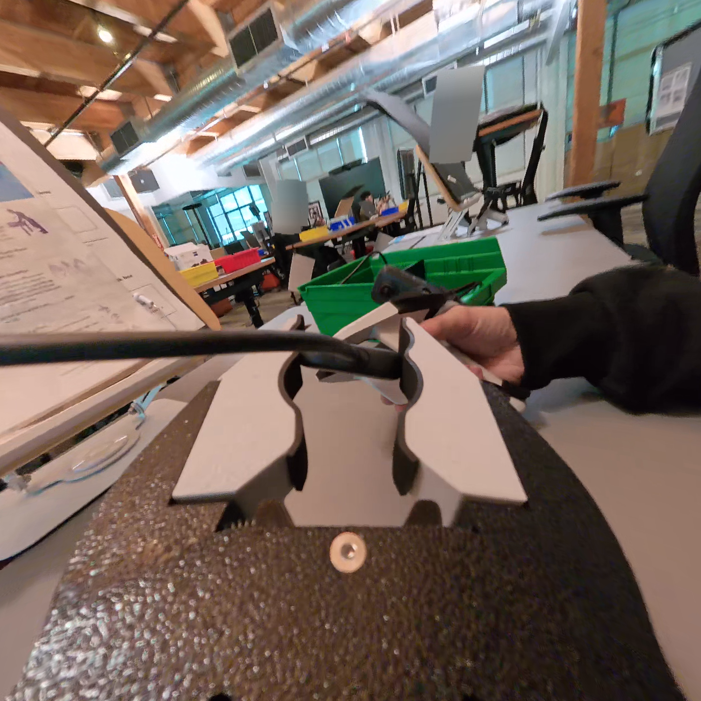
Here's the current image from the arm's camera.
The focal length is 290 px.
depth from camera for point [254, 87]
[mm] Tell me briefly.
=> Approximately 3573 millimeters.
depth from camera for point [685, 447]
[mm] Tell me briefly.
=> Approximately 197 millimeters.
depth from camera for point [578, 228]
[mm] Tell me briefly.
=> Approximately 823 millimeters.
